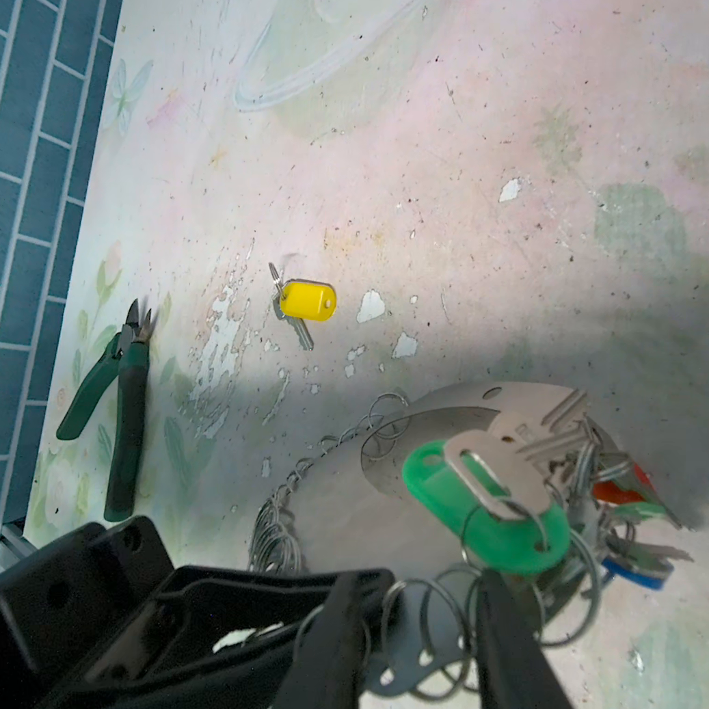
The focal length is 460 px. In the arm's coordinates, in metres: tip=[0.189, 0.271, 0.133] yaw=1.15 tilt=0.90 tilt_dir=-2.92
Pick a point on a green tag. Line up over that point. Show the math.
Green tag: at (504, 554)
Spot straight below the gripper: (587, 517)
Offset right in the image: about 0.014 m, after correcting for the viewing angle (in raw pixels, the point is left of the landing spot)
Offset up in the image: about 0.006 m, after correcting for the viewing angle (in raw pixels, the point is below the landing spot)
Image right, in the arm's axes = (cos(yaw), sin(yaw)) = (cos(1.15), sin(1.15)) = (0.408, 0.913)
Image up, in the arm's axes = (-sin(yaw), cos(yaw)) = (-0.913, 0.408)
Move = offset right * image right + offset up * image up = 0.014 * (0.408, 0.913) + 0.006 * (-0.913, 0.408) = (0.000, 0.015) m
Goal = tip + move = (0.189, 0.271) + (0.000, 0.015) = (0.189, 0.286) m
Length of the move = sqrt(0.000^2 + 0.015^2) = 0.015 m
Lined up already (within 0.02 m)? 0.015 < 0.02, so yes
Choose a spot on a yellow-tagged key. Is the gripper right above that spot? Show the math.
Yellow-tagged key: at (308, 300)
Spot straight below the gripper: (587, 517)
Offset right in the image: about -0.167 m
Offset up in the image: about 0.113 m
Image right, in the arm's axes = (cos(yaw), sin(yaw)) = (cos(1.15), sin(1.15)) = (0.408, 0.913)
Image up, in the arm's axes = (-sin(yaw), cos(yaw)) = (-0.913, 0.408)
Move = offset right * image right + offset up * image up = -0.167 * (0.408, 0.913) + 0.113 * (-0.913, 0.408) = (-0.171, -0.106) m
Goal = tip + move = (0.189, 0.271) + (-0.171, -0.106) = (0.018, 0.165) m
Length of the move = sqrt((-0.171)^2 + (-0.106)^2) = 0.201 m
Lined up (within 0.02 m)? 0.201 >= 0.02, so no
